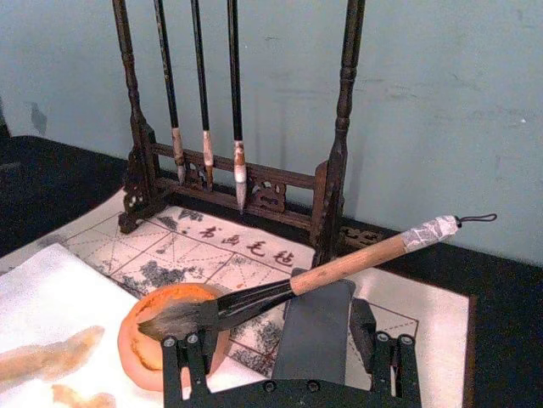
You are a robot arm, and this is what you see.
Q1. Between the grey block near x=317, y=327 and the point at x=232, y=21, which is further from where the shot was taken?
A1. point at x=232, y=21

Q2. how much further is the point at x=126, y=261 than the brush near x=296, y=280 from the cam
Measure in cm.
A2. 15.0

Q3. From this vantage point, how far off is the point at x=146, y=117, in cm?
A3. 58.5

